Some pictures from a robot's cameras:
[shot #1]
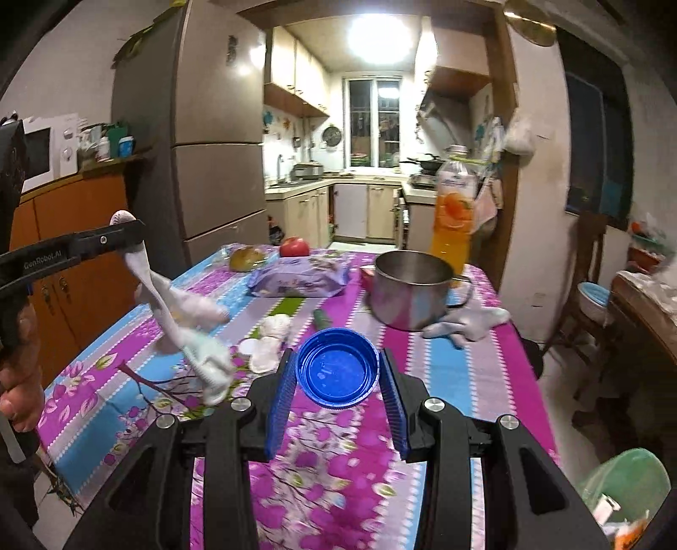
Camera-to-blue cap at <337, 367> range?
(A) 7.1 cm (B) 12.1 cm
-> B
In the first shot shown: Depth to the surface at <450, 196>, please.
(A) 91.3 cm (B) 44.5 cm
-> B
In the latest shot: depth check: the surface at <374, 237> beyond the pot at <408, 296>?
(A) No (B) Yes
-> B
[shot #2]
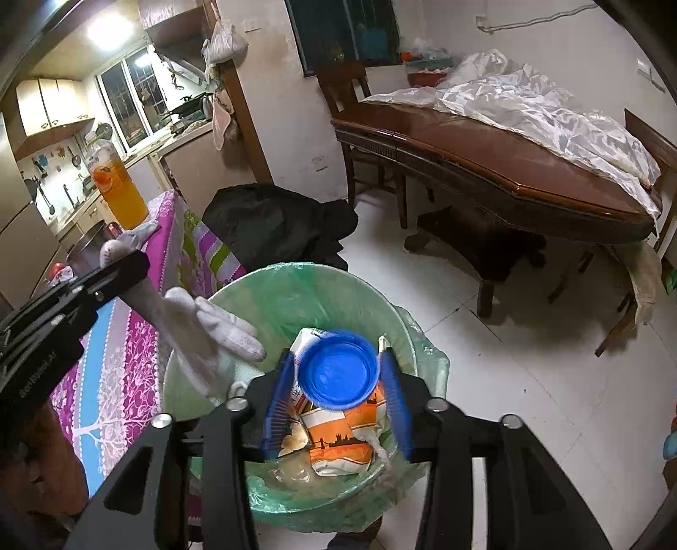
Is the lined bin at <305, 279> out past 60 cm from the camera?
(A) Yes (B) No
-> B
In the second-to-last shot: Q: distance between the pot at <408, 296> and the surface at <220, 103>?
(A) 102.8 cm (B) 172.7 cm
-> A
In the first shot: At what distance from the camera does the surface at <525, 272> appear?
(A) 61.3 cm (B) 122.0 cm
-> B
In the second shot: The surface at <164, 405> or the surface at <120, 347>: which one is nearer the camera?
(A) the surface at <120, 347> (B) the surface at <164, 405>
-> B
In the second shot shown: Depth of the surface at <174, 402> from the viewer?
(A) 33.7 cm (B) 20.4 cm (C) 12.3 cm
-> B
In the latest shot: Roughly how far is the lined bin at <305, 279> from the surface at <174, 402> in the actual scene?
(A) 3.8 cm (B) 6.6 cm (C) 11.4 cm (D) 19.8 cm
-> D
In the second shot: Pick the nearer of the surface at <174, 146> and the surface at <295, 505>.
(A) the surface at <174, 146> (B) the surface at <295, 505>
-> B
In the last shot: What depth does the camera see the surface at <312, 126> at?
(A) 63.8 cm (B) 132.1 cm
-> B
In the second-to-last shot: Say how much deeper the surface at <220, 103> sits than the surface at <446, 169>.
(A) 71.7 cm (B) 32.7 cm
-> B
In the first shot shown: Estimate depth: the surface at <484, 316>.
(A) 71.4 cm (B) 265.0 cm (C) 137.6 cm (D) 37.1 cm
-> D
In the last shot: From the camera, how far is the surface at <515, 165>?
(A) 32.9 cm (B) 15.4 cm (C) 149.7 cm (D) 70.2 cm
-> A
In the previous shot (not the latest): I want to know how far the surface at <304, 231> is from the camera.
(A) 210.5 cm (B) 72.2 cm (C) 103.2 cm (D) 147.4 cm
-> A
